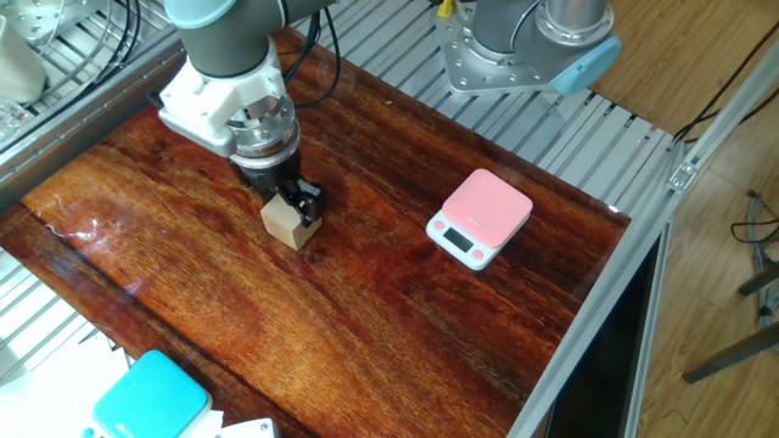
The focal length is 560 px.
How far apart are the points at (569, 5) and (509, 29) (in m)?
0.15
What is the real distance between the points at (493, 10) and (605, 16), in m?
0.20
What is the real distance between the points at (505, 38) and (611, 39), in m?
0.17
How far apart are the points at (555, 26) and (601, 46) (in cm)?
7.9
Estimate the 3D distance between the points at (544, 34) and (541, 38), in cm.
1.3
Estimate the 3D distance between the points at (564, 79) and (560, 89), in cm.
2.3
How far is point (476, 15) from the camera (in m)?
0.98
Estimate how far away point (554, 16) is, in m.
0.81
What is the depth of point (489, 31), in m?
0.96
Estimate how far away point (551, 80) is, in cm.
89.5
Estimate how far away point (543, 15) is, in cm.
84.1
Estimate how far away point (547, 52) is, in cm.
86.4
